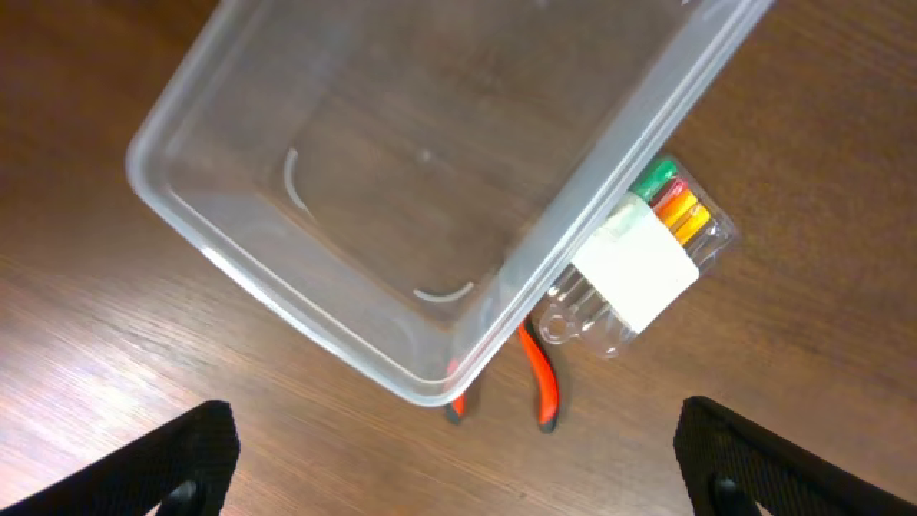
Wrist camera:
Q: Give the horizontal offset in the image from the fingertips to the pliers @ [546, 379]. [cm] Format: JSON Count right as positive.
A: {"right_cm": 5.4}
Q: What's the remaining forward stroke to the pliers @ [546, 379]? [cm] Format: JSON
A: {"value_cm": 15.9}
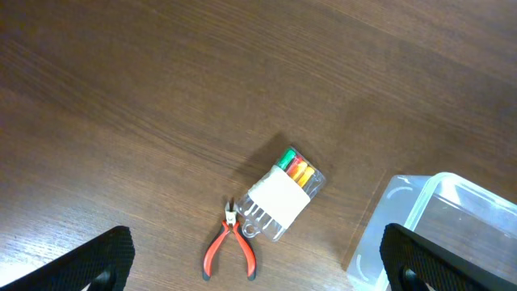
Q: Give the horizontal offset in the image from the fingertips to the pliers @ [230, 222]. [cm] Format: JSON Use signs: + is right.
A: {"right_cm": -3.9}
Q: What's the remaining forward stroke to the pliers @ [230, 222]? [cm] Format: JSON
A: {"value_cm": 20.0}
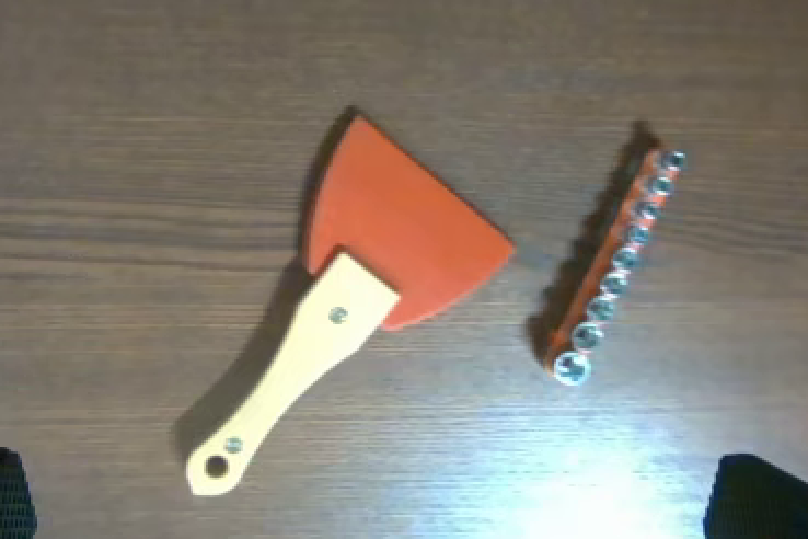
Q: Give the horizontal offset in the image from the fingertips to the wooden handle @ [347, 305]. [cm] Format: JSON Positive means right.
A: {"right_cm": -0.8}
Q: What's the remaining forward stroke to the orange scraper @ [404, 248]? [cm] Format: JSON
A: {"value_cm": 22.3}
